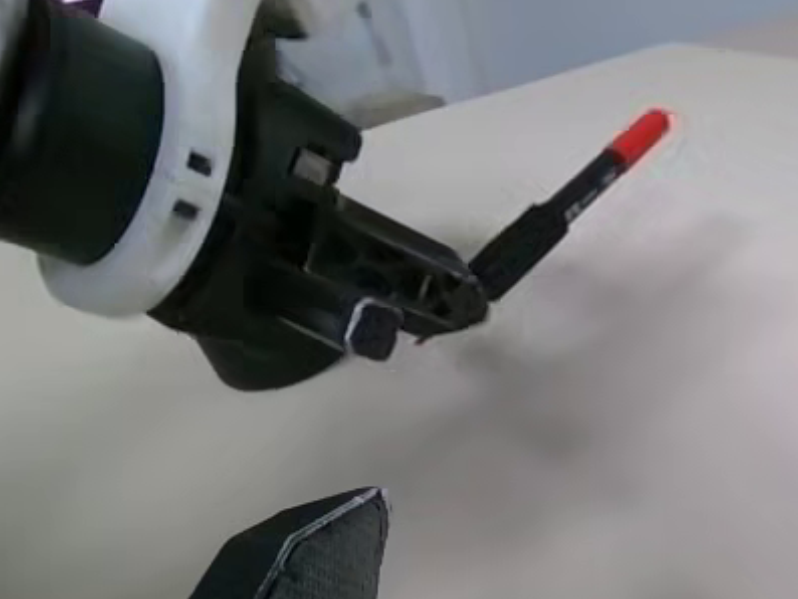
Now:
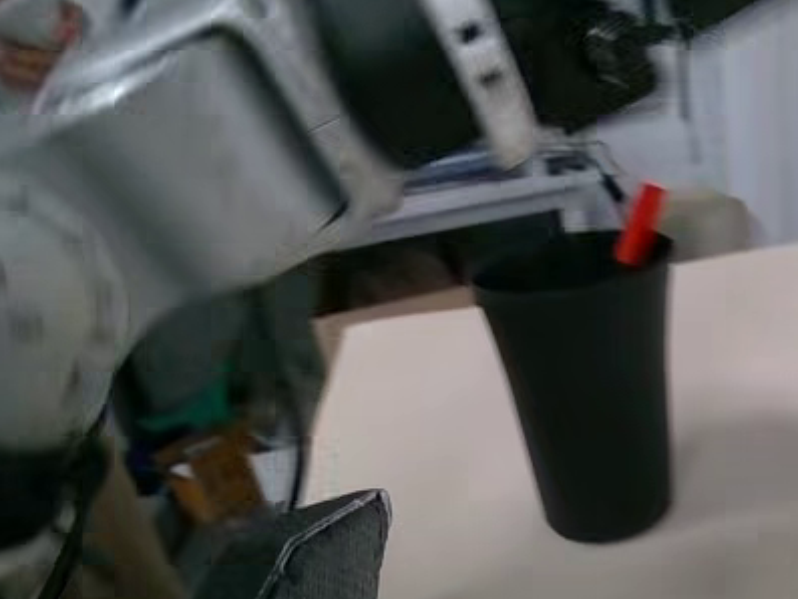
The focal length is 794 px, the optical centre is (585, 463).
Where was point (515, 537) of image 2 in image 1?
[158, 427]
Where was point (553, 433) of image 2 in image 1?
hidden
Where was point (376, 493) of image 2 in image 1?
on the gripper
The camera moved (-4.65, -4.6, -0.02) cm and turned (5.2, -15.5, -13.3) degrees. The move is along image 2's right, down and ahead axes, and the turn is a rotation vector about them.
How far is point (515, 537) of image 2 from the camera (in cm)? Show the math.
Match in image 1: (158, 427)
Lens distortion: small
With the camera's turn undone = (158, 427) rotated by (-5.2, 15.5, 13.3) degrees = (414, 435)
Parallax in y = 435 - 537 = -102 px
Pixels from centre = 435 - 463 = -28 px
Depth = (focal length * move down - pixels from centre * move ahead) / parallax = (794 * (-4.6) - (-28) * (-0.02)) / (-102) = (-3652.4 - 0.56) / (-102) = -3652.96 / (-102) = 35.8 cm
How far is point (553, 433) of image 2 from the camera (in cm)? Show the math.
Match in image 1: hidden, so can't triangulate
Estimated depth: about 30.8 cm
